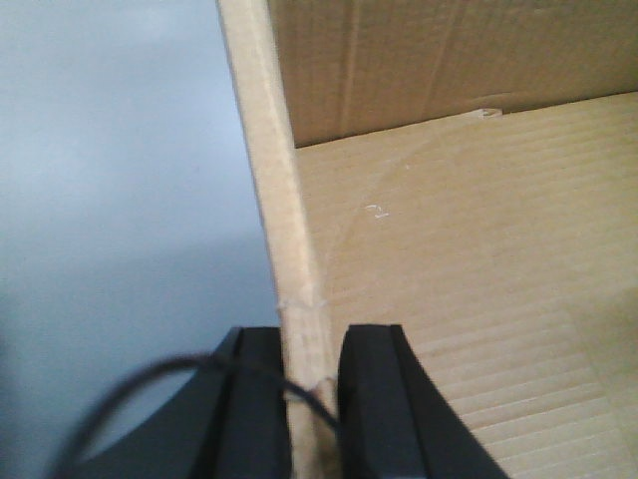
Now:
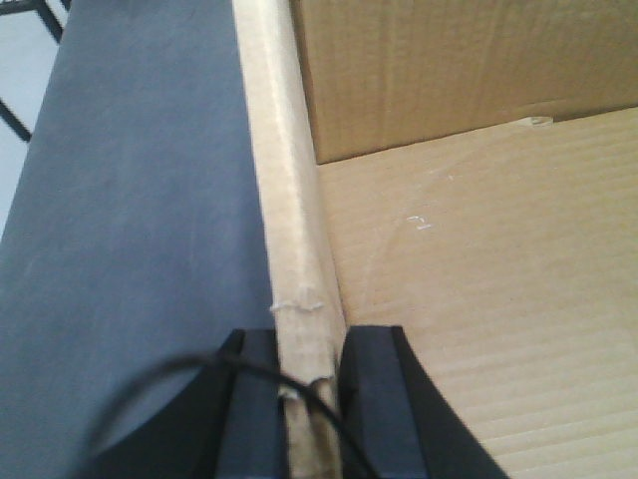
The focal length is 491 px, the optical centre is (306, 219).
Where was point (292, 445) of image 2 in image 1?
moved
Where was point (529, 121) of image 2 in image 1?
[480, 112]
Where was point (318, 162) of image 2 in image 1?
hidden
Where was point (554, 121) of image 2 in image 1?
[503, 113]
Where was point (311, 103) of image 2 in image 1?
hidden
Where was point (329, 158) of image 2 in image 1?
hidden
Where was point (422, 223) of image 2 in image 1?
[380, 211]
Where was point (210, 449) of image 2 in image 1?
on the gripper
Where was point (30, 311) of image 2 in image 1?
out of view
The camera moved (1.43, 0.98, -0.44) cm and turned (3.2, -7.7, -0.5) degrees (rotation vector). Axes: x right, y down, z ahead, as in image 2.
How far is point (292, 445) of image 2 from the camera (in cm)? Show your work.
Same point in image 1: it moved, so can't triangulate
Depth by eye ≈ 8.3 cm
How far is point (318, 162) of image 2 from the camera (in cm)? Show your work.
Same point in image 1: hidden, so can't triangulate
Depth by eye ≈ 34.4 cm
